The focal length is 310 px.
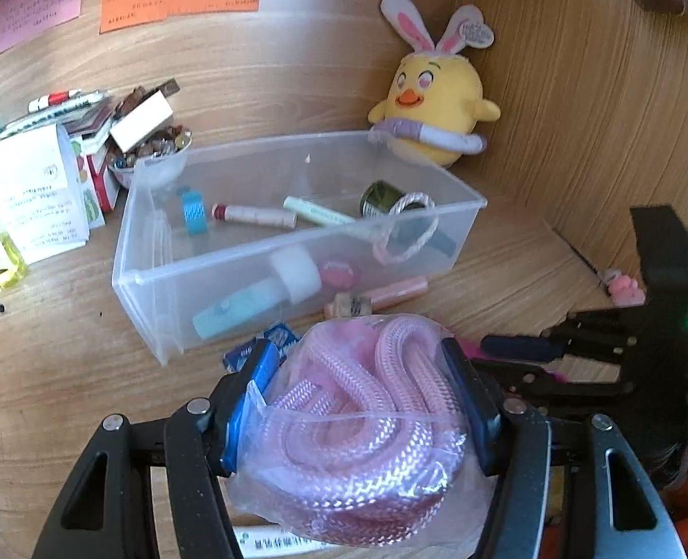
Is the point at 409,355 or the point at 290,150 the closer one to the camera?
the point at 409,355

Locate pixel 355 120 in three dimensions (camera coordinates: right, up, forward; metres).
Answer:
(0.016, 0.256, 0.462)

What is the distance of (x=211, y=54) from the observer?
11.66 inches

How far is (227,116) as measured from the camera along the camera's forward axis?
365 mm

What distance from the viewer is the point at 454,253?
258mm

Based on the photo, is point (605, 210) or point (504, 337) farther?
point (605, 210)

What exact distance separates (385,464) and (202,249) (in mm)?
241

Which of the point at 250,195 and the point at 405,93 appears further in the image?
the point at 405,93

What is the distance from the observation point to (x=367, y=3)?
322 millimetres

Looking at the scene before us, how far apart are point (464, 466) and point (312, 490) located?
4.2 centimetres

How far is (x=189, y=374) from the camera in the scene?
0.582 ft

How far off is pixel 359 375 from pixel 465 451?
0.143 feet

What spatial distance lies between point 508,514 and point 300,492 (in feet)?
0.176

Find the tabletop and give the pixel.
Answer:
(52, 343)

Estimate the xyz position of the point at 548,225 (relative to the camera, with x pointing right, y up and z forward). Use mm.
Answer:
(275, 71, 357)

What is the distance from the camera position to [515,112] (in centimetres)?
35.2

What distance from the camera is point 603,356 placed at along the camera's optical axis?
0.468ft

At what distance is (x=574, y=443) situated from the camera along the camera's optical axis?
2.39 inches
